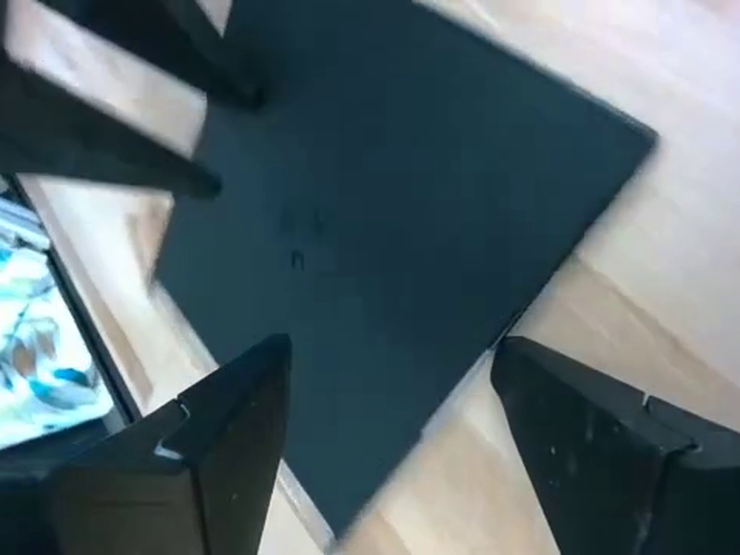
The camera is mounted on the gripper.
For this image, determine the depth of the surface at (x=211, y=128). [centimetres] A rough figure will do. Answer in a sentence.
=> The distance from the camera to the surface at (x=211, y=128) comes out to 16 cm.
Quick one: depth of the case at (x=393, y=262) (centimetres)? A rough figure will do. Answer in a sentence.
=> The image puts the case at (x=393, y=262) at a depth of 12 cm.
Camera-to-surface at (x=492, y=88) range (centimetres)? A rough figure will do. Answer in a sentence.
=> The surface at (x=492, y=88) appears at a camera distance of 10 cm.
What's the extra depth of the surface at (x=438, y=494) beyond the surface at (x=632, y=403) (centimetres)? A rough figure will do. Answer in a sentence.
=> The range offset of the surface at (x=438, y=494) beyond the surface at (x=632, y=403) is 4 cm.
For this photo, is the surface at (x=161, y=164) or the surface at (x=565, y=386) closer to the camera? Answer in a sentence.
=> In the depth comparison of the surface at (x=161, y=164) and the surface at (x=565, y=386), the closer one is the surface at (x=565, y=386).
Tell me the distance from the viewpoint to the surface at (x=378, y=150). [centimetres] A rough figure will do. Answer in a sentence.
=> From the viewpoint of this photo, the surface at (x=378, y=150) is 12 cm away.
